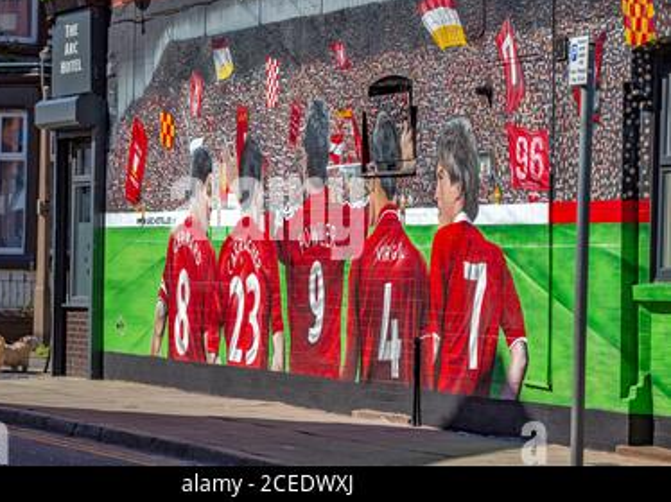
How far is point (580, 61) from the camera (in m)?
12.52
